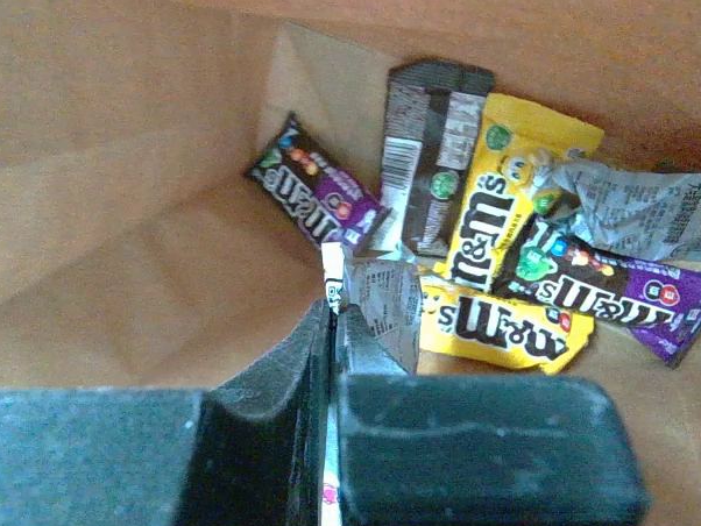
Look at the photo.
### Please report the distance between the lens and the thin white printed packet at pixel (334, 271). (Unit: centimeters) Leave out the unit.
14.0

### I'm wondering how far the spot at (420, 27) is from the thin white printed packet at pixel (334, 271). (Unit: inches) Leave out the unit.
5.8

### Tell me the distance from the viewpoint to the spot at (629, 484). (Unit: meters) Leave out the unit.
0.030

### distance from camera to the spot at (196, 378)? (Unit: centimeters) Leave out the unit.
24.3

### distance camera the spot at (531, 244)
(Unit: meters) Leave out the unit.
0.265

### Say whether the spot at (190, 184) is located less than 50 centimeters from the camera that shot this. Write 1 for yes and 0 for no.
1

